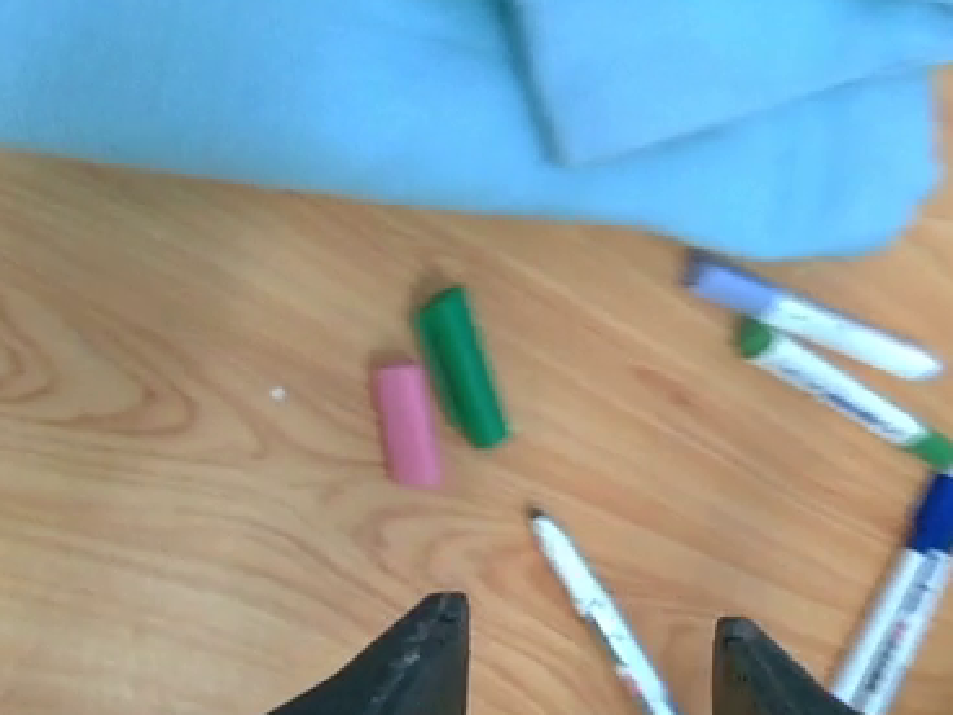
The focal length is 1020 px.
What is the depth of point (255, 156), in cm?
20.5
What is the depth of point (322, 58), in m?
0.205
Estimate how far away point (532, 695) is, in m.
0.296
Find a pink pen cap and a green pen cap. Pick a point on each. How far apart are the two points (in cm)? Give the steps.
Pink pen cap: at (410, 423), depth ≈ 25.2 cm
Green pen cap: at (462, 366), depth ≈ 25.5 cm
Gap in the image plane ≈ 1.9 cm
Depth gap = 25.5 - 25.2 = 0.3 cm
Distance = √(gap in the image plane² + depth gap²) = √(1.9² + 0.3²) = 1.9 cm
